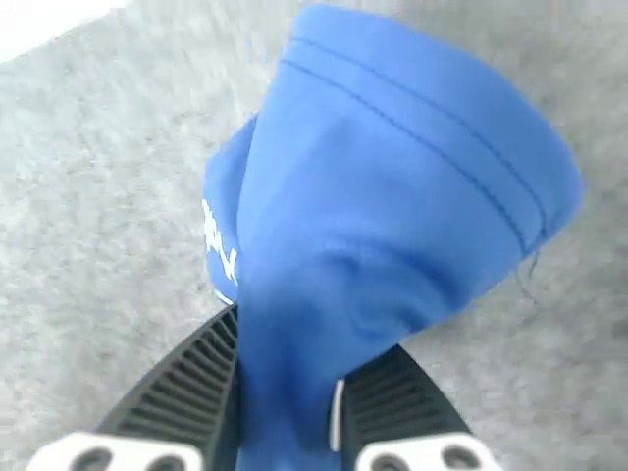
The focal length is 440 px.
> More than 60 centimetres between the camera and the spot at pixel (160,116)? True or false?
False
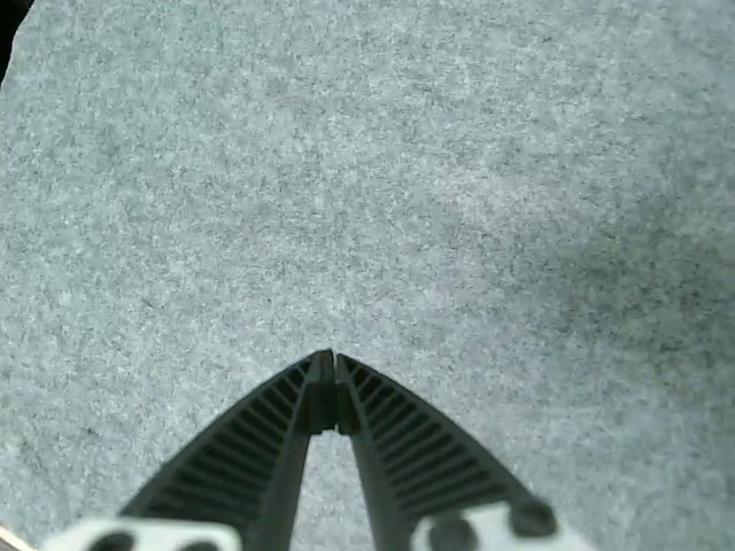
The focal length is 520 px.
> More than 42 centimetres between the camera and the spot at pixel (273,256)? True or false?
False
